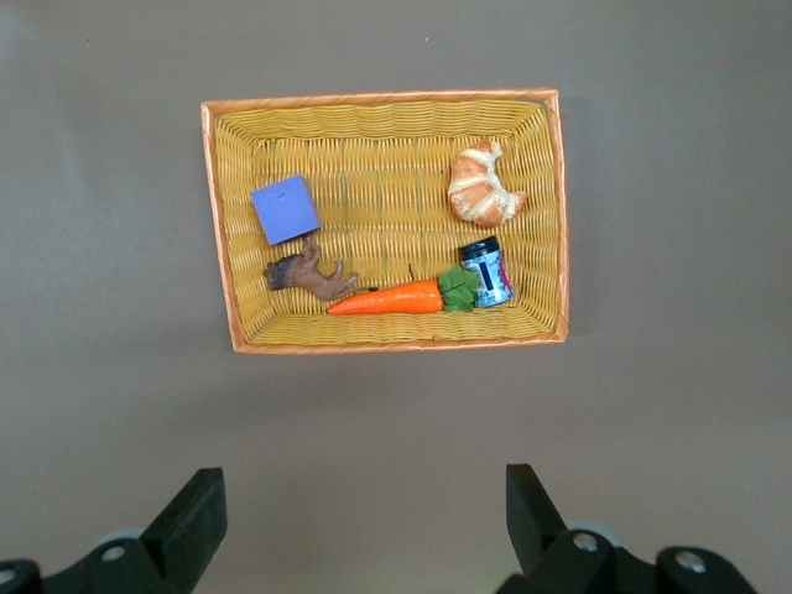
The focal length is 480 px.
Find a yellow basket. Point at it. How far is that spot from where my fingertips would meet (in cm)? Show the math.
Where the fingertips would meet: at (367, 473), depth: about 16.4 cm
Yellow basket: at (375, 154), depth: about 58.3 cm
Forward = object depth - fingertip depth = 58.3 - 16.4 = 41.9 cm
Right of the fingertips: about -1.7 cm
Down from the fingertips: about -23.6 cm
Straight-line distance = sqrt(forward^2 + right^2 + down^2) = sqrt(41.9^2 + (-1.7)^2 + (-23.6)^2) = 48.1 cm
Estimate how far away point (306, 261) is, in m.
0.579
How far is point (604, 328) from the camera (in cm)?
61.7
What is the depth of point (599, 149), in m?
0.588
